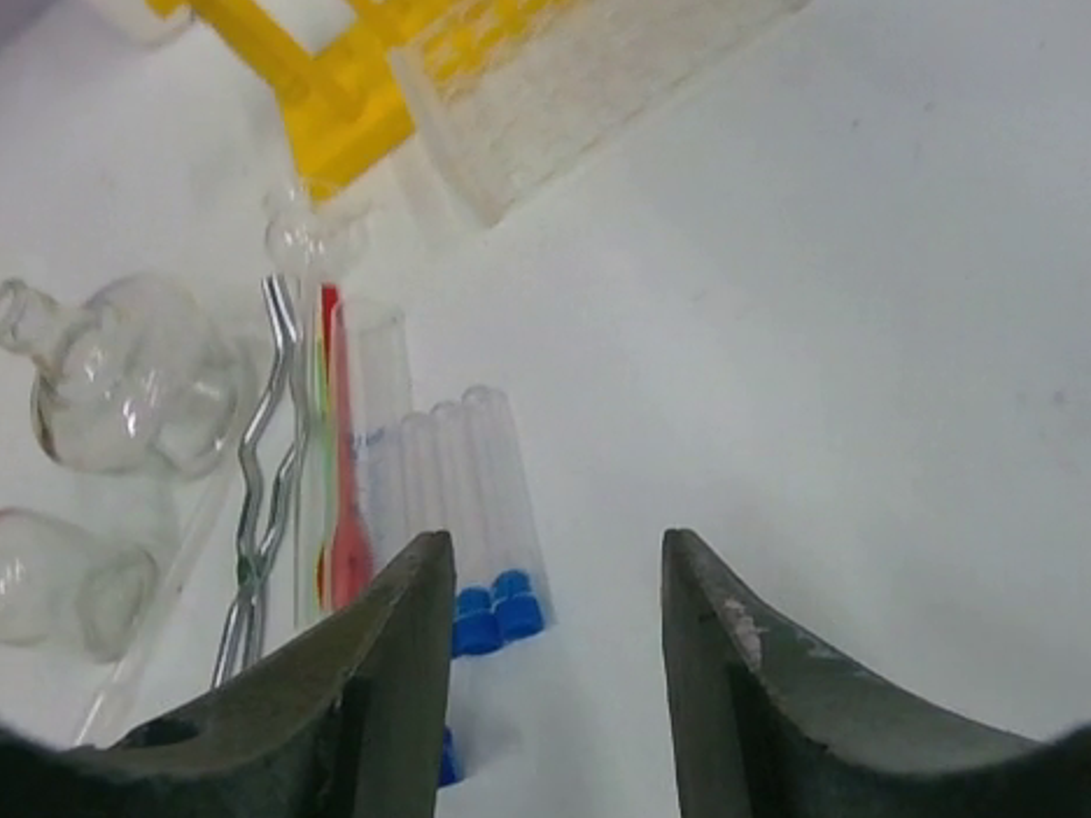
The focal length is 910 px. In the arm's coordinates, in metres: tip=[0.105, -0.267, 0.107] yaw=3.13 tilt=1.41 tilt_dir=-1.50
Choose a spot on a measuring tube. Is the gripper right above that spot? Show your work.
Measuring tube: pixel (516, 565)
Spot straight below the gripper: (723, 681)
Offset right in the image ≈ -0.057 m
Offset up in the image ≈ 0.039 m
Image right, in the arm's axes = (cos(yaw), sin(yaw)) = (cos(3.13), sin(3.13)) = (-1.000, 0.012)
Image up, in the arm's axes = (-sin(yaw), cos(yaw)) = (-0.012, -1.000)
Move = offset right * image right + offset up * image up = -0.057 * (-1.000, 0.012) + 0.039 * (-0.012, -1.000) = (0.057, -0.040) m
Target = tip + move = (0.105, -0.267) + (0.057, -0.040) = (0.162, -0.307) m
Length of the move = sqrt(0.057^2 + (-0.040)^2) = 0.070 m
Lined up (within 0.02 m)? 0.070 >= 0.02, so no
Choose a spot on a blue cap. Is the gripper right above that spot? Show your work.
Blue cap: pixel (474, 630)
Spot straight below the gripper: (723, 681)
Offset right in the image ≈ -0.067 m
Offset up in the image ≈ 0.020 m
Image right, in the arm's axes = (cos(yaw), sin(yaw)) = (cos(3.13), sin(3.13)) = (-1.000, 0.012)
Image up, in the arm's axes = (-sin(yaw), cos(yaw)) = (-0.012, -1.000)
Move = offset right * image right + offset up * image up = -0.067 * (-1.000, 0.012) + 0.020 * (-0.012, -1.000) = (0.067, -0.021) m
Target = tip + move = (0.105, -0.267) + (0.067, -0.021) = (0.172, -0.288) m
Length of the move = sqrt(0.067^2 + (-0.021)^2) = 0.070 m
Lined up (within 0.02 m)? 0.070 >= 0.02, so no
